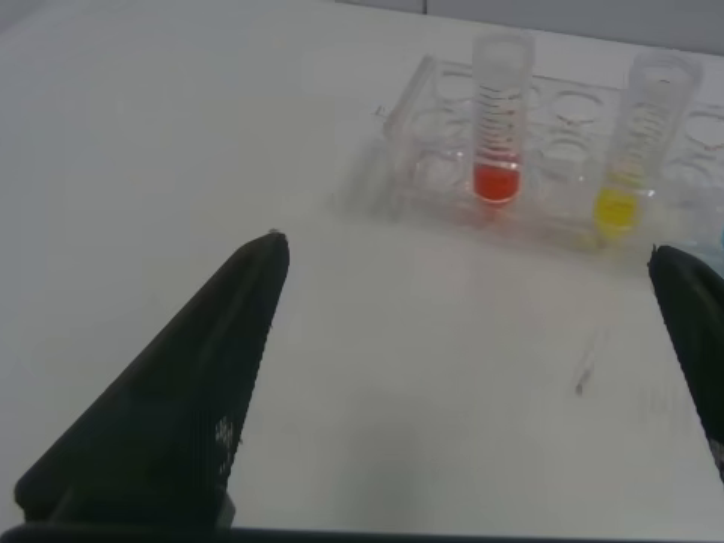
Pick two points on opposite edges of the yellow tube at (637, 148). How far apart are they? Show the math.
Real span ≈ 2.9 cm
Edge pixels: (613, 138), (663, 160)
Apparent span = sqrt((663 - 613)^2 + (160 - 138)^2) = 55 px
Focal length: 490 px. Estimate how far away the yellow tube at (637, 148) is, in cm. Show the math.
Distance = focal length * real span / apparent span = 490 * 2.9 / 55 = 25.8 cm
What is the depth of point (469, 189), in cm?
32.7
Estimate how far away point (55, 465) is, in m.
0.064
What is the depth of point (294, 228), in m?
0.336
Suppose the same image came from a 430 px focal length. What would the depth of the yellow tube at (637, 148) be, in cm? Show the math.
Distance = focal length * real span / apparent span = 430 * 2.9 / 55 = 22.7 cm
